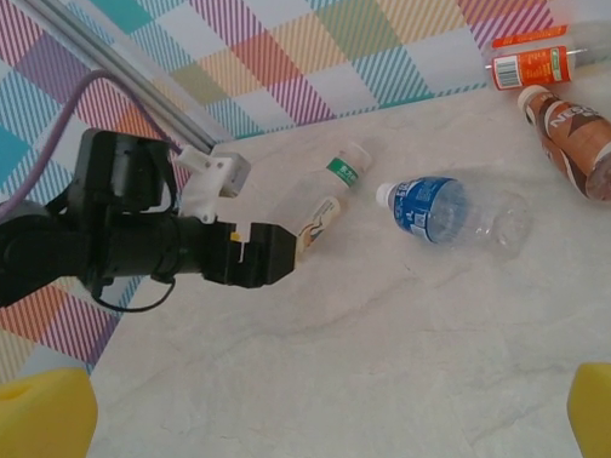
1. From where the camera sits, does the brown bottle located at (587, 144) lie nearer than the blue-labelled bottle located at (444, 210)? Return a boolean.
True
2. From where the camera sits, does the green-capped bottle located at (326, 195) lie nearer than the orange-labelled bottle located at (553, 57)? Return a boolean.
False
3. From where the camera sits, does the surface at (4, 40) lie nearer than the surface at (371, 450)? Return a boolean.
False
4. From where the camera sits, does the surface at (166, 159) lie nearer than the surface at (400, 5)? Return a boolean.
True
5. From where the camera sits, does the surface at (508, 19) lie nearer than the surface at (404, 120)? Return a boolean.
True
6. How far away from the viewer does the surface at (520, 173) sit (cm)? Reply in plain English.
The camera depth at the surface at (520, 173) is 47.9 cm.
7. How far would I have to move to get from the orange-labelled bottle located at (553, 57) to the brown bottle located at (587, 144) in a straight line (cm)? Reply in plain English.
The vector from the orange-labelled bottle located at (553, 57) to the brown bottle located at (587, 144) has a length of 14.2 cm.
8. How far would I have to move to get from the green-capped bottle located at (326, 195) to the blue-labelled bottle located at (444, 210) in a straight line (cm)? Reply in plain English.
The distance from the green-capped bottle located at (326, 195) to the blue-labelled bottle located at (444, 210) is 18.7 cm.
